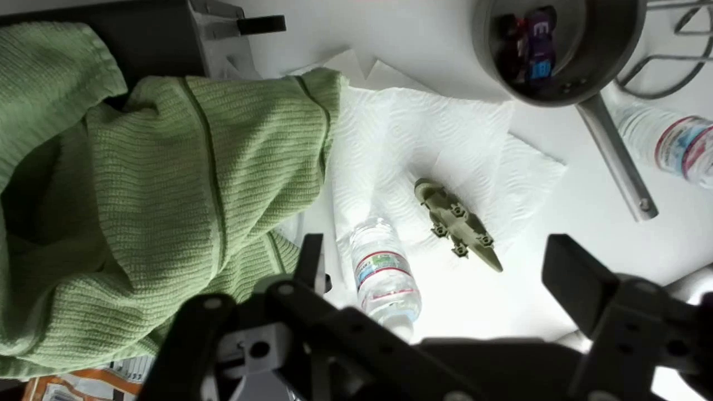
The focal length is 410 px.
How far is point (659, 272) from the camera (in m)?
0.607
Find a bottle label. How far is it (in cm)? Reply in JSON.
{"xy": [382, 260], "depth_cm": 42.3}
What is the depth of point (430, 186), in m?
0.483
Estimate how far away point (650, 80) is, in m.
0.495
